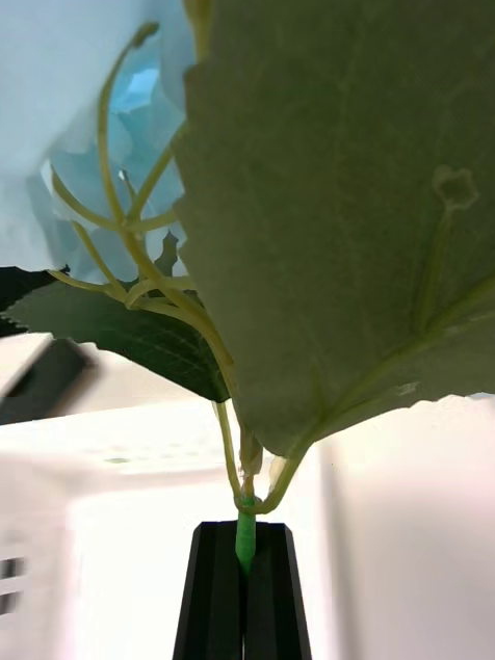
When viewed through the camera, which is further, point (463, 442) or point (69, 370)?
point (69, 370)

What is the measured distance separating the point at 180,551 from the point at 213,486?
63 millimetres

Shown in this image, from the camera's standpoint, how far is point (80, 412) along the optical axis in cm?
47.1

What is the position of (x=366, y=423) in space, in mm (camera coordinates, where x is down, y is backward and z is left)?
(85, -371, -108)

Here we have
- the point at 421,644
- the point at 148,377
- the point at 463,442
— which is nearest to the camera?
the point at 421,644

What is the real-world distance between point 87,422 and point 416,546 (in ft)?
0.91

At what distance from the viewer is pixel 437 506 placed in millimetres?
328

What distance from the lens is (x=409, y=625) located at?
30.3 cm

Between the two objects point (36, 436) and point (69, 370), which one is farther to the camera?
point (69, 370)

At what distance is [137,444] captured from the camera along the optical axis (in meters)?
0.35

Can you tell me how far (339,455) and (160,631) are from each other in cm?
21.6

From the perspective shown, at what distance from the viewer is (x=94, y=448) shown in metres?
0.36

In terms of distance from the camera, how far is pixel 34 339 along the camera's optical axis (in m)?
0.53

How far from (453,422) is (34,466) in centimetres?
37.9

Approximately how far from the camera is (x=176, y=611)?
1.147 feet

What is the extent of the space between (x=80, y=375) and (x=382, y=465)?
35.4 centimetres

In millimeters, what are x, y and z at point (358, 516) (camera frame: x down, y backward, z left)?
(158, -343, -94)

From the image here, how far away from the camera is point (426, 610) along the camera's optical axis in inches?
11.94

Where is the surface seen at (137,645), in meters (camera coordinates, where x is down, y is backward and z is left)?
(0.273, -0.347, 0.095)

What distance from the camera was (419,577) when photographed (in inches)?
12.31

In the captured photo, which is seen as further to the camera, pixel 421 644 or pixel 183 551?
pixel 183 551

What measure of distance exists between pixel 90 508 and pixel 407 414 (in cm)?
32.4

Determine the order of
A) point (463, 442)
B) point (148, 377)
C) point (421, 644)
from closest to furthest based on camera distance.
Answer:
point (421, 644), point (463, 442), point (148, 377)
